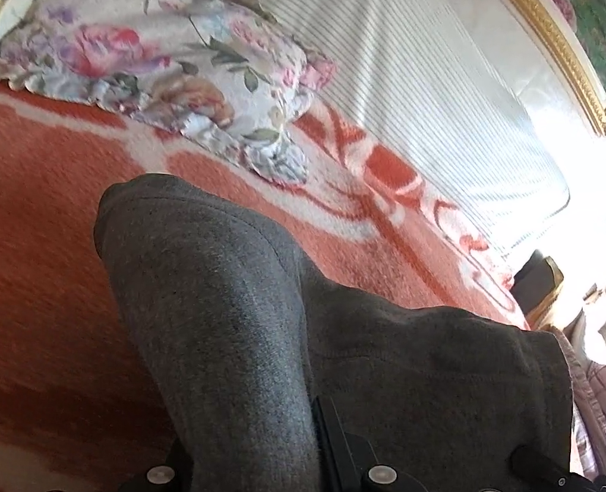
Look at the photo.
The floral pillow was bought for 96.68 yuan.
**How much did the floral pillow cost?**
96.68 yuan

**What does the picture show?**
A gripper holds a piece of fabric above a bed or couch with a patterned blanket and a ruffled floral pillow.

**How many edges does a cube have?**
A cube has 12 edges.

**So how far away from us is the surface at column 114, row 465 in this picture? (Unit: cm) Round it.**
Maybe 14 cm.

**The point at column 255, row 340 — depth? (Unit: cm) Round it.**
About 11 cm from the camera.

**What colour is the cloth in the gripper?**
The cloth is dark grey.

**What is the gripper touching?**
It is touching a piece of cloth that looks like a garment.

